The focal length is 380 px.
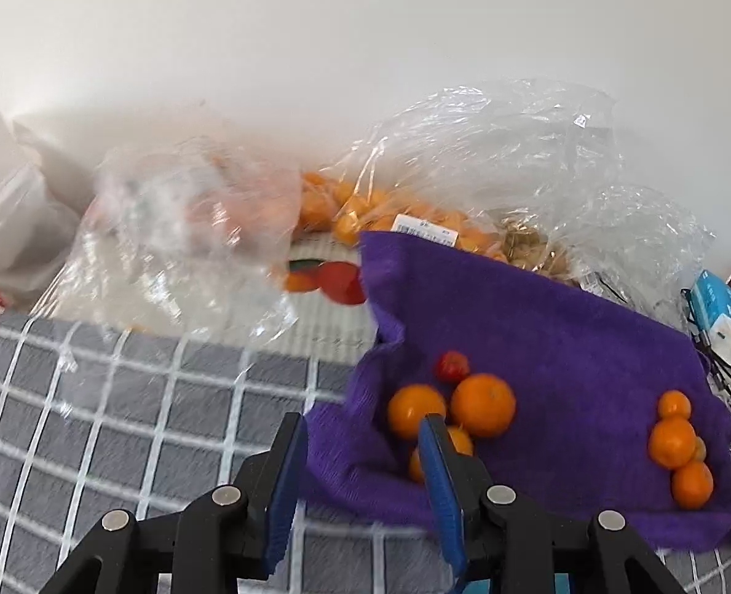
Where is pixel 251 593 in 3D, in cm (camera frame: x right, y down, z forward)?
(-5.3, 13.5, 12.9)

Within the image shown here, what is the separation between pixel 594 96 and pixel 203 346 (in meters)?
0.353

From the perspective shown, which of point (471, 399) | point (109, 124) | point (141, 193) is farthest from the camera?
point (109, 124)

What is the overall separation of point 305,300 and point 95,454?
184 mm

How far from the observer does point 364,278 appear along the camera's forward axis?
9.65 inches

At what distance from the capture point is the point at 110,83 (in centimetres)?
31.0

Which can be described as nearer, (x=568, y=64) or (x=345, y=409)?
(x=345, y=409)

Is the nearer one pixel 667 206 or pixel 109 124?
pixel 667 206

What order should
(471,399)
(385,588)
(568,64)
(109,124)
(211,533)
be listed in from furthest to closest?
(109,124), (568,64), (471,399), (385,588), (211,533)

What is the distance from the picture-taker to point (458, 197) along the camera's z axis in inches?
13.72

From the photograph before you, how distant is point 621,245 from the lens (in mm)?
352

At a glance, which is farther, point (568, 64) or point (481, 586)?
point (568, 64)

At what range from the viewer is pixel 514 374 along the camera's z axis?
0.257 meters

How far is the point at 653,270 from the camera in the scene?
1.192 feet

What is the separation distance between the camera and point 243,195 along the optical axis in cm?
26.7

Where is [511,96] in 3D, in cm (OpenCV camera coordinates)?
(12.2, -17.2, 27.1)

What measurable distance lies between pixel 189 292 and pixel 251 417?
0.094 m

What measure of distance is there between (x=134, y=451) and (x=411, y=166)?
0.314 meters

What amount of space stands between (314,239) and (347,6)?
0.774 feet

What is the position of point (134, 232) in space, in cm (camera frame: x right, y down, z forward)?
(-16.3, -4.9, 22.9)

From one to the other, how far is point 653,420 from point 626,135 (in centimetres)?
31.8

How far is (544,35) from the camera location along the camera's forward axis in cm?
28.4

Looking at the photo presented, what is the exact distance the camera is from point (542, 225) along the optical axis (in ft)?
1.155
